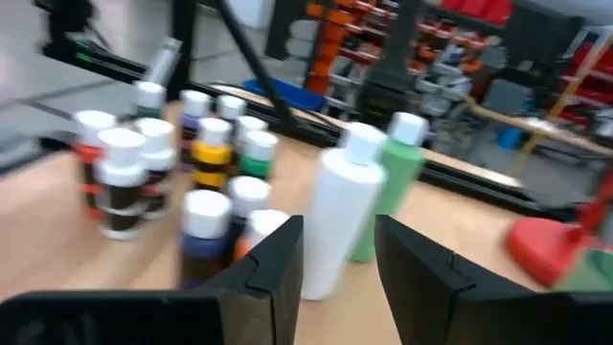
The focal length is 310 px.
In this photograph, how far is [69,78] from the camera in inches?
96.25

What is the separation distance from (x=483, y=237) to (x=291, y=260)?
0.472m

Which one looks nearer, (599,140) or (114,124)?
(114,124)

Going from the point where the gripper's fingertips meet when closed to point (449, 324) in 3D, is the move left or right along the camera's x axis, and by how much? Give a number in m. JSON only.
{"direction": "right", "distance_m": 0.017}

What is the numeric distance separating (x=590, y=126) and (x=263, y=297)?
121.52 inches

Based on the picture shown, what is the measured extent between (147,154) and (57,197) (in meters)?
0.118

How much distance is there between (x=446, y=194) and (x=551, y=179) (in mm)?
3812

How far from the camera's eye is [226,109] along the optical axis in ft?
1.222

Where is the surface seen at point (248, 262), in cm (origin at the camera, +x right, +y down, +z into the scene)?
(-1.3, 2.0, 7.0)

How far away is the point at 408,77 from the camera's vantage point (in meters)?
0.495

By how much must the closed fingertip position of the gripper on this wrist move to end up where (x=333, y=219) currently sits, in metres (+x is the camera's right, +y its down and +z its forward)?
(0.009, 0.016, 0.127)

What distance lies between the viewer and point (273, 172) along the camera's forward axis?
1.492ft

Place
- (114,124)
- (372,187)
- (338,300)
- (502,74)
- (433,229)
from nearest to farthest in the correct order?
(372,187) → (114,124) → (338,300) → (433,229) → (502,74)

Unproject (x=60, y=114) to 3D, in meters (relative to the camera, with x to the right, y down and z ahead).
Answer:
(-1.584, -0.388, 1.968)

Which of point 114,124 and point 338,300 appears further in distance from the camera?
point 338,300

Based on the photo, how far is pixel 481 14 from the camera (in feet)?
5.971

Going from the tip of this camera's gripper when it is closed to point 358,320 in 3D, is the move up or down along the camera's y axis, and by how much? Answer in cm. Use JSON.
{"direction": "down", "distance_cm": 11.2}

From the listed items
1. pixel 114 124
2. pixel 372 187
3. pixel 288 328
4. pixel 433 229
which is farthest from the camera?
pixel 433 229

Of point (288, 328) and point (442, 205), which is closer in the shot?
point (288, 328)

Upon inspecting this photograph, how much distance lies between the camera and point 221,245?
0.216 metres

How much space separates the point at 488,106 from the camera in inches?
75.90

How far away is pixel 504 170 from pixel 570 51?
5.908 ft

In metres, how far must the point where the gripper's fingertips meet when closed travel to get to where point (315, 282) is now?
0.179

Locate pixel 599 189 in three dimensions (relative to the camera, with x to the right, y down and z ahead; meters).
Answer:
(0.370, 0.018, 0.389)

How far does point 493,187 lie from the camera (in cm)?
58.3

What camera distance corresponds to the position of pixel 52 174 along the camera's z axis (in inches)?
12.95

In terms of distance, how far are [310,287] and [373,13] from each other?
2.070 meters
